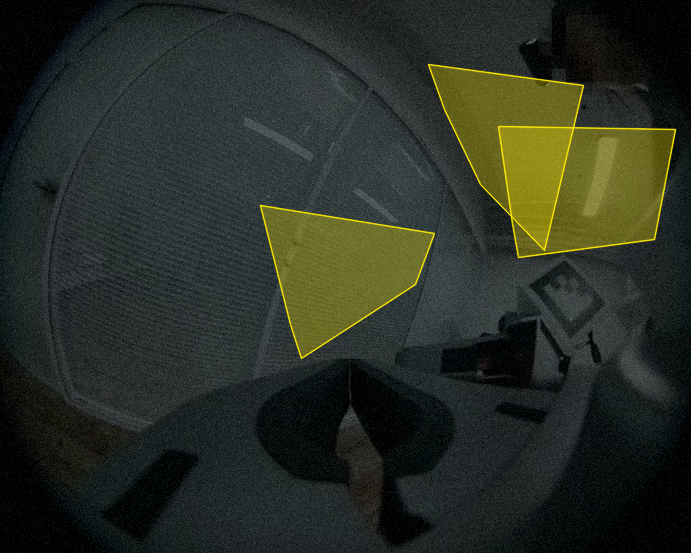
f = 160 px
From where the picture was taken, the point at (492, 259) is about 268.5 centimeters away.
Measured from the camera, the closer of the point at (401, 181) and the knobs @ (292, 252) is the knobs @ (292, 252).
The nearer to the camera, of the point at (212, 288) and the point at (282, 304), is the point at (212, 288).
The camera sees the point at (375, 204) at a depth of 95.3 centimeters.
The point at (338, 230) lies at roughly 84.3 centimeters from the camera.
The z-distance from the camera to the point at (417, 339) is 147.0 centimeters.
